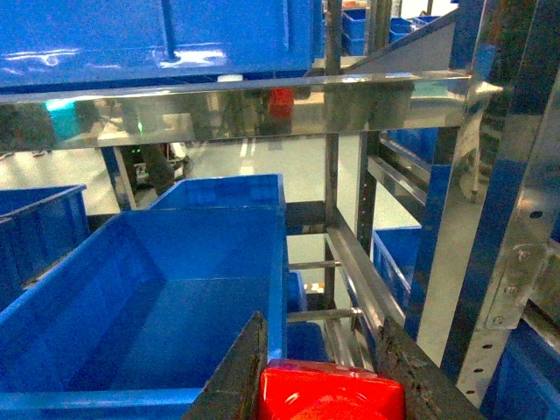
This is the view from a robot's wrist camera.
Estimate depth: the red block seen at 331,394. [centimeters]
Around 7.2 cm.
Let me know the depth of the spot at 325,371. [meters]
Around 0.077 m.
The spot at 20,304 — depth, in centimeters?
Around 42.6 cm.
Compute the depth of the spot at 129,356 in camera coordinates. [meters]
Around 0.549 m.
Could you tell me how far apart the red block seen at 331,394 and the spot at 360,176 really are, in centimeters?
Around 98.9 cm.
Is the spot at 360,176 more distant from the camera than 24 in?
Yes.
